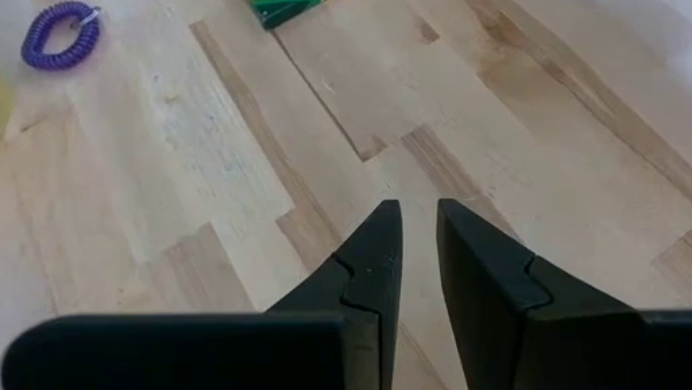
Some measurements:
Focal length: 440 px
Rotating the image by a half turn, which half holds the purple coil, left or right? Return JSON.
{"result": "right"}

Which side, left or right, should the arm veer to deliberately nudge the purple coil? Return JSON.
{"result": "left"}

